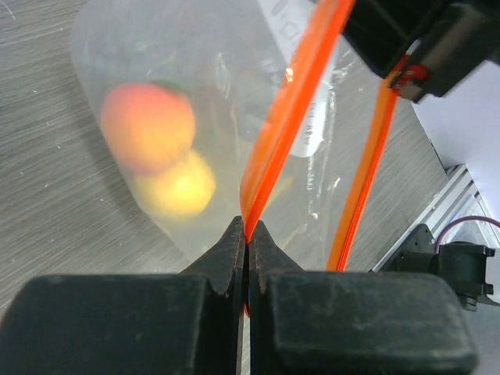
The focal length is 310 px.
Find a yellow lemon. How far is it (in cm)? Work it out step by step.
Pixel: (177, 193)
Opposite edges: (143, 205), (213, 173)
Size in the image = sqrt((213 - 143)^2 + (205 - 173)^2) = 77 px
Actual size: about 9.4 cm
Depth = focal length * actual size / size in the image = 310 * 9.4 / 77 = 37.8 cm
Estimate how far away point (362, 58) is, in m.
0.15
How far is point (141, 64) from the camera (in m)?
0.38
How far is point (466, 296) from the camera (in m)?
0.40
